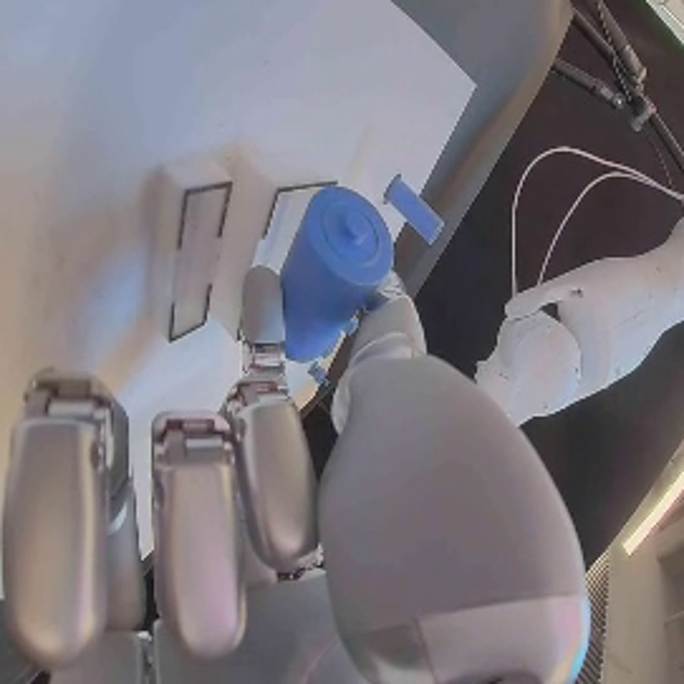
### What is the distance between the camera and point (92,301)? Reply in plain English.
Measured from the camera, point (92,301) is 9.3 centimetres away.

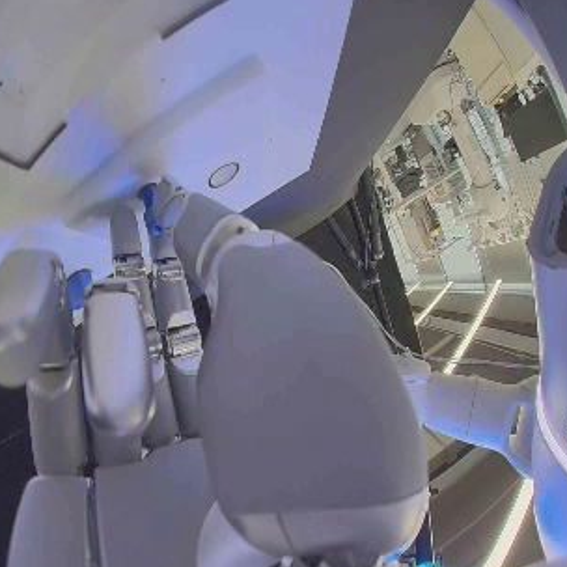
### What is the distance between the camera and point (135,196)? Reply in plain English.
Measured from the camera, point (135,196) is 11.2 centimetres away.

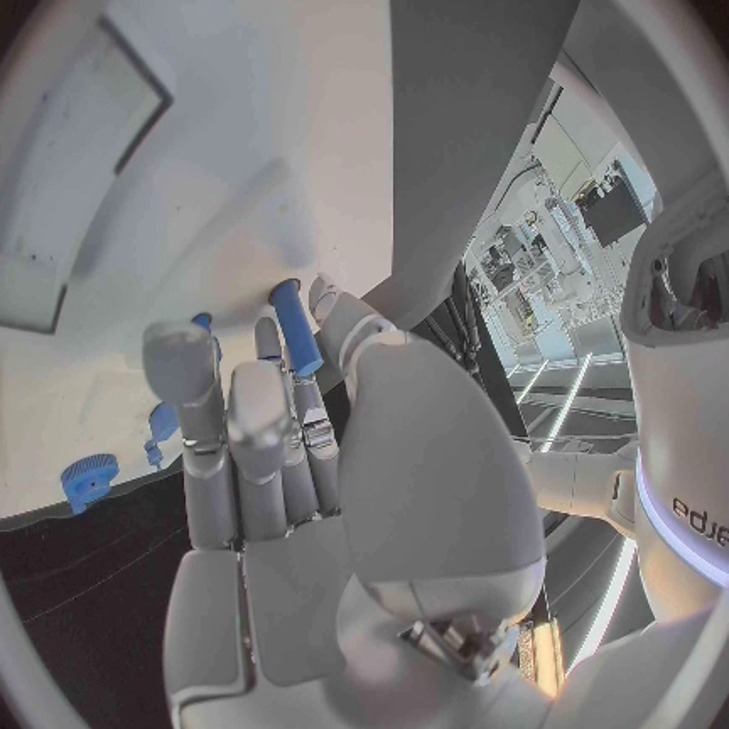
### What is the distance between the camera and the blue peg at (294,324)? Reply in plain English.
Measured from the camera, the blue peg at (294,324) is 11.8 centimetres away.

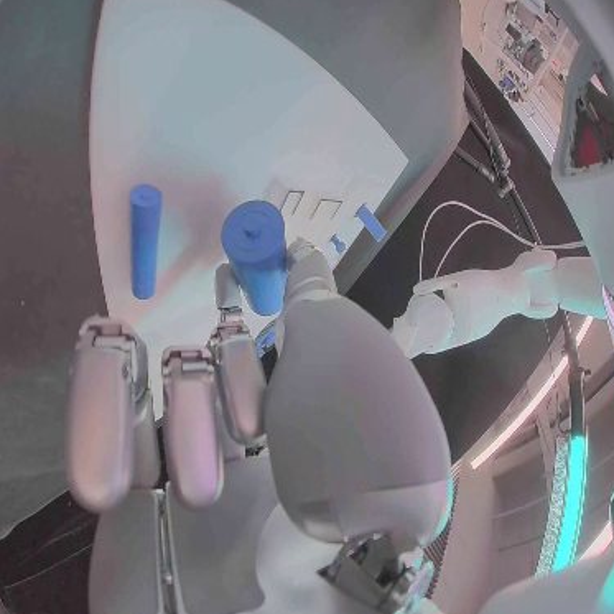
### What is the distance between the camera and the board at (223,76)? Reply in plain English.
Measured from the camera, the board at (223,76) is 7.1 centimetres away.

